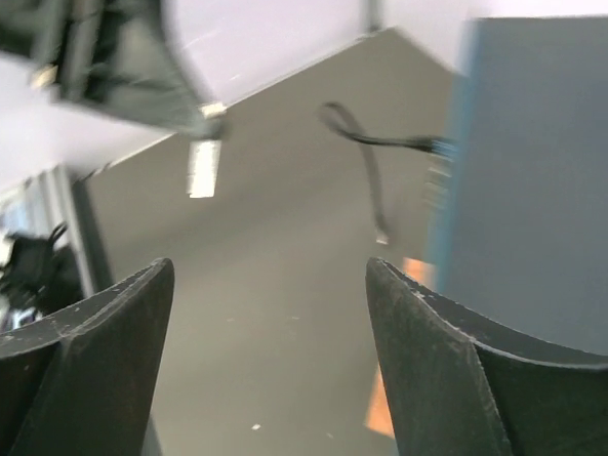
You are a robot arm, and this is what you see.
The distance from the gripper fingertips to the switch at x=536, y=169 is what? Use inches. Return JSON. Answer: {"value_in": 8.4}
